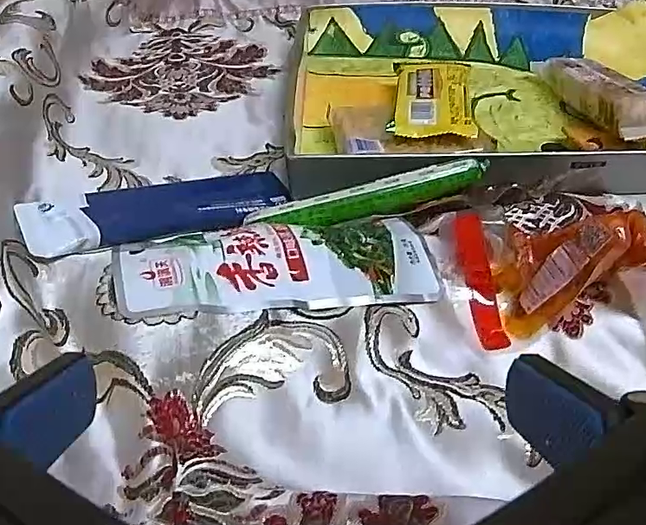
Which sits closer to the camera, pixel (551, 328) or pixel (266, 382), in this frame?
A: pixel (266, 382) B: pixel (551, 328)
A
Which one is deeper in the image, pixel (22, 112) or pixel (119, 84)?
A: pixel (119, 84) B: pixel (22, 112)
A
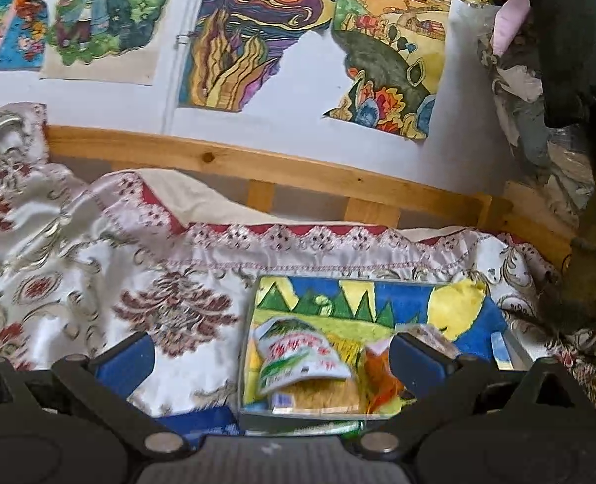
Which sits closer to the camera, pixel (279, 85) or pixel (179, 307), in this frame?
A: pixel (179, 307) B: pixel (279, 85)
A
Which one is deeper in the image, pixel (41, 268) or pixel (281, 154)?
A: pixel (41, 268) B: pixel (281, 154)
B
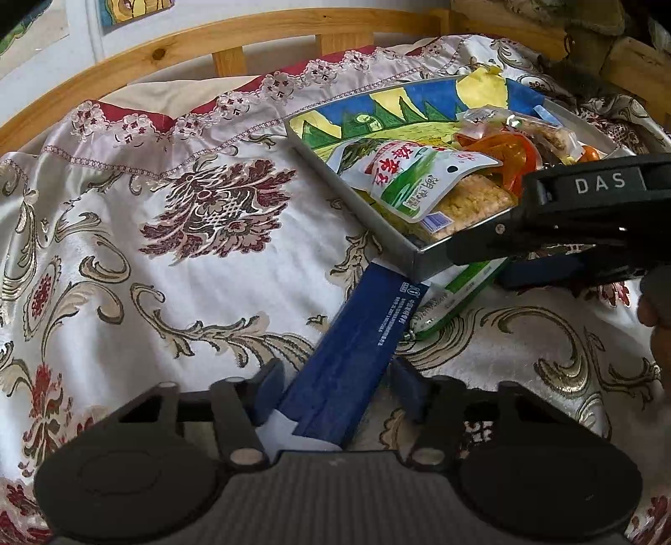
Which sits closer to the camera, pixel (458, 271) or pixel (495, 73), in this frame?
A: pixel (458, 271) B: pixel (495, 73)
A
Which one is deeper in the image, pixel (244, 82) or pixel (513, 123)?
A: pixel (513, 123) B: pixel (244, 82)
B
